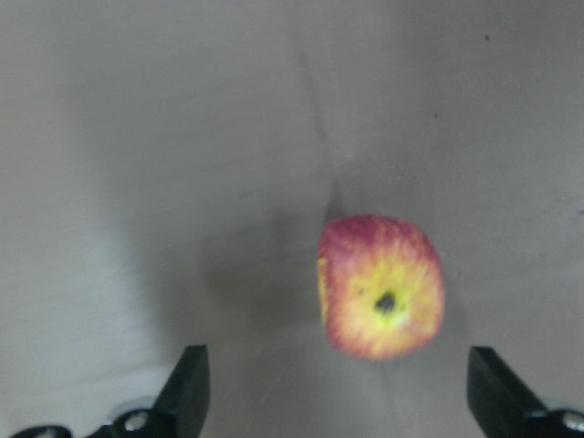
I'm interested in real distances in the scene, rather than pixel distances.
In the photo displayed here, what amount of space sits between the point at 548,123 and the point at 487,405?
0.171m

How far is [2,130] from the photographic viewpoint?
0.220m

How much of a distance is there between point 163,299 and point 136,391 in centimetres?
6.0

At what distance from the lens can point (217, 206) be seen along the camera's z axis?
0.762 ft

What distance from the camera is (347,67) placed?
220 millimetres

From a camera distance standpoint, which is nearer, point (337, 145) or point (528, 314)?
point (337, 145)

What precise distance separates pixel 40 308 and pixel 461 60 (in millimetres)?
266

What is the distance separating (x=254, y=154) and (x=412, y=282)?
10.6cm

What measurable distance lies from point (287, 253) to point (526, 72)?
0.159 metres

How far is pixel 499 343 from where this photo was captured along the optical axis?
25.4 cm

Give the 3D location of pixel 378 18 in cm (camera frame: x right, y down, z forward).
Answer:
(4.0, -10.2, 21.6)

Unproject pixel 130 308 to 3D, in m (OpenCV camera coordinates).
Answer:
(-0.095, 0.051, 0.241)

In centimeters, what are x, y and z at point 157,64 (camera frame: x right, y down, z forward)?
(-7.3, -7.9, 21.7)

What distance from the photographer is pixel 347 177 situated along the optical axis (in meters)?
0.232

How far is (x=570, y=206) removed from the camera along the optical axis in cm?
23.9

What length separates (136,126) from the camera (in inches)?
8.76

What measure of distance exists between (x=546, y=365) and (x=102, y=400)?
0.267 m

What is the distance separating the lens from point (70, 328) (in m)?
0.241

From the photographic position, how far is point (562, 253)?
0.245 meters

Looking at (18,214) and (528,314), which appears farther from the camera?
(528,314)

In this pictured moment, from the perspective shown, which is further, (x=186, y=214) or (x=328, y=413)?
(x=328, y=413)
